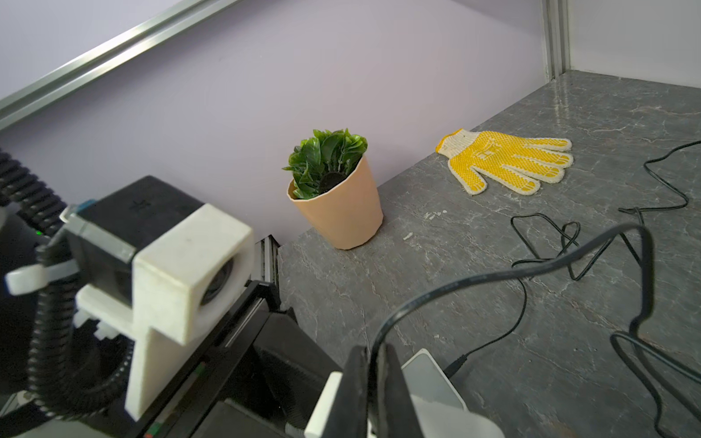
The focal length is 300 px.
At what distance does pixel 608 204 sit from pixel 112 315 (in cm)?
46.0

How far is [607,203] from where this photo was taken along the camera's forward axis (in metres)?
0.35

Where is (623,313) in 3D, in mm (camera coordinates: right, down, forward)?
(253, 81, 268)

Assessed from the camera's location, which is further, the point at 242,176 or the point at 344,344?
the point at 242,176

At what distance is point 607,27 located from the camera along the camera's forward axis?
19.16 inches

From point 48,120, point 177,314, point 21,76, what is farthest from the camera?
point 48,120

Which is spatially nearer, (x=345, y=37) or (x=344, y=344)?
(x=344, y=344)

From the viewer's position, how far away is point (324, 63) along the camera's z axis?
0.52m

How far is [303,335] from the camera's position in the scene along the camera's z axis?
0.16 meters

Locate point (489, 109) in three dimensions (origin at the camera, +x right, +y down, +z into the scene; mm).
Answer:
(312, -230, 635)

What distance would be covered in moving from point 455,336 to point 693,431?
6.98 inches

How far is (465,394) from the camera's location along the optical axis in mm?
291

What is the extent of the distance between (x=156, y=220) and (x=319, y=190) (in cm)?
36.2

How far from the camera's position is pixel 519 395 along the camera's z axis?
27.0cm

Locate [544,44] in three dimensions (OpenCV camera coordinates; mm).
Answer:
(419, -354, 593)

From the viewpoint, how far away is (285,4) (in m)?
0.46

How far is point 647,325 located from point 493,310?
0.13 m

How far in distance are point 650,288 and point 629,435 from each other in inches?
4.96

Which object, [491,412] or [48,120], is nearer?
[491,412]

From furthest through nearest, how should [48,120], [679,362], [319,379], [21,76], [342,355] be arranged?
[48,120]
[21,76]
[342,355]
[679,362]
[319,379]

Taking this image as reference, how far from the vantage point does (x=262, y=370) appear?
0.526ft

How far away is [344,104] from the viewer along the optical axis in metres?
0.56
